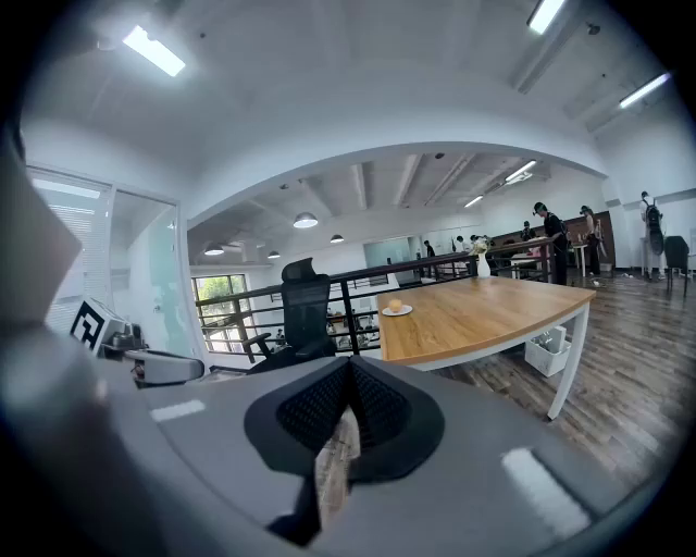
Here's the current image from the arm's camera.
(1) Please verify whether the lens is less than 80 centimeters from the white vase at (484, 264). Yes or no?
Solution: No.
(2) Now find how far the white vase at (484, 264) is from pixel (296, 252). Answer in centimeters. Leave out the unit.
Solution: 663.5
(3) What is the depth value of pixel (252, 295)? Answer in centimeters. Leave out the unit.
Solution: 163.6
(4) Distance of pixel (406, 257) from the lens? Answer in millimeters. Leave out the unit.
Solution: 6586
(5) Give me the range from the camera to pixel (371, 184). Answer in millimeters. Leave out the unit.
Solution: 4777
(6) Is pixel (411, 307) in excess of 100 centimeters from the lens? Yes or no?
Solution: No.
